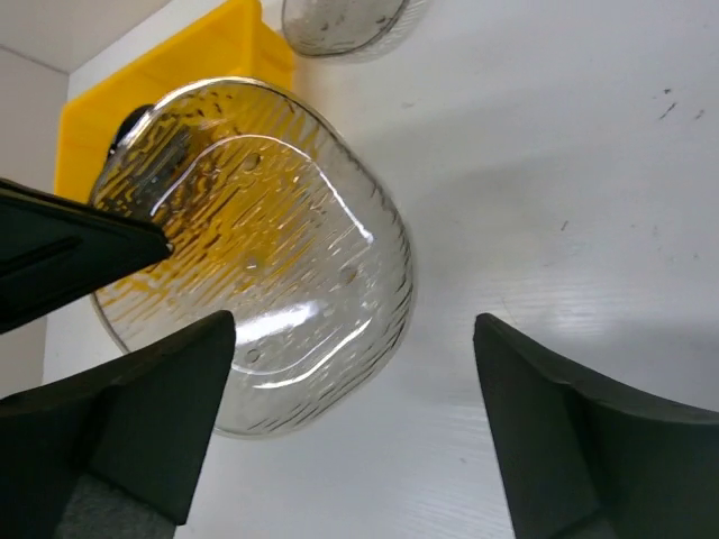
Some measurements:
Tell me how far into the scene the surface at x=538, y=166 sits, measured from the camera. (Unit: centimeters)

27.4 centimeters

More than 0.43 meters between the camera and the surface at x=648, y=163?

no

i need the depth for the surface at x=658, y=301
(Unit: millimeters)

230 millimeters

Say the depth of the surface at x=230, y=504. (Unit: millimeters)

397 millimeters

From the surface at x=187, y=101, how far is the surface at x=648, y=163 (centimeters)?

23.8 centimeters

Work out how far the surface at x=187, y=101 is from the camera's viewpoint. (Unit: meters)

0.185 meters

